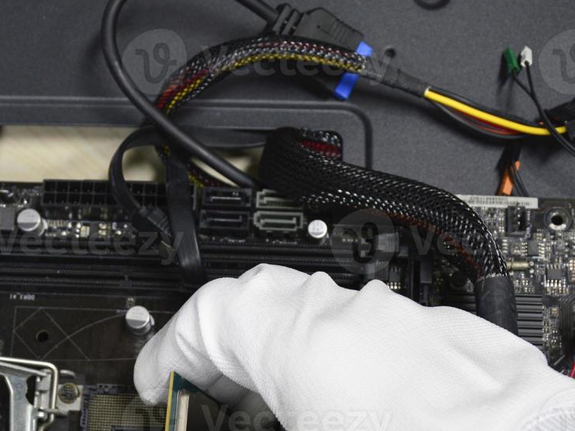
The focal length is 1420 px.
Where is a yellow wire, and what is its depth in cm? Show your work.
Pixel: (487, 115)
Endpoints: (423, 94), (565, 132)
Apparent span = √((565 − 423)² + (132 − 94)²) = 147 px
True span ≈ 5.1 cm
Depth = focal length × true span ÷ apparent span = 1420 × 5.1 ÷ 147 = 49.3 cm
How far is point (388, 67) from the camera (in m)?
0.492
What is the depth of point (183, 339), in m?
0.438
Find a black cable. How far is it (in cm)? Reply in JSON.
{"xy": [146, 101], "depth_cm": 47.8}
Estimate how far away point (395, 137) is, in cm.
50.5
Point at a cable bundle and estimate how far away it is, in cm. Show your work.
Pixel: (383, 198)
Endpoints: (265, 151), (503, 257)
Apparent span = √((503 − 265)² + (257 − 151)²) = 261 px
True span ≈ 8.5 cm
Depth = focal length × true span ÷ apparent span = 1420 × 8.5 ÷ 261 = 46.2 cm
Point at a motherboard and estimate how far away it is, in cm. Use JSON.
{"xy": [97, 411], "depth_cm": 46.9}
